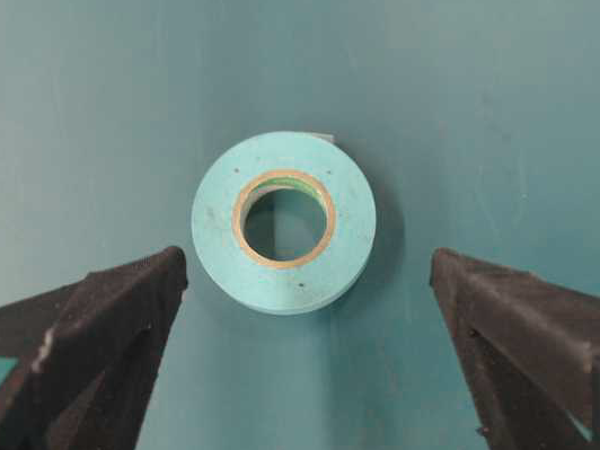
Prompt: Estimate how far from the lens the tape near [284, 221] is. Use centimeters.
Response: 22.1 centimeters

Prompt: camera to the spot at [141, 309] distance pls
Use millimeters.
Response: 125 millimeters

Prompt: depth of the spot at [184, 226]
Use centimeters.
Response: 22.2 centimeters

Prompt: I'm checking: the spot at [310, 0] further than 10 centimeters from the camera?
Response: yes

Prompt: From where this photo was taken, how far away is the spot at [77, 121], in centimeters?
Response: 23.3 centimeters

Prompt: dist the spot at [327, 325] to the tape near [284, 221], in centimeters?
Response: 3.4 centimeters

